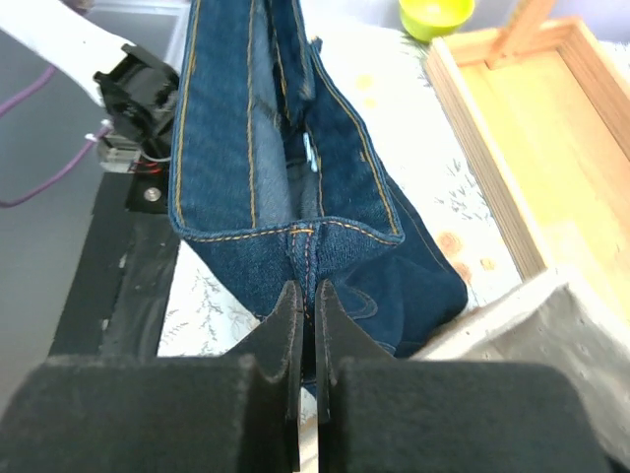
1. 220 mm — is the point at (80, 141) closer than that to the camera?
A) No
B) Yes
A) No
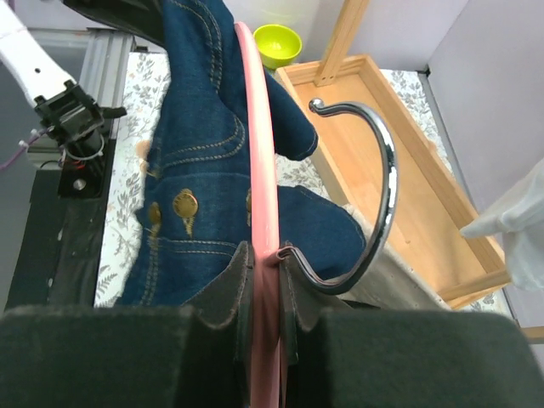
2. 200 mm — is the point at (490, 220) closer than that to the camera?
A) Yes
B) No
B) No
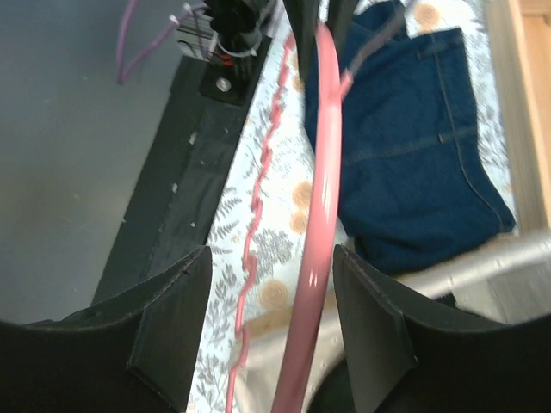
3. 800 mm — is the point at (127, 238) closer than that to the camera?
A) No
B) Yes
B) Yes
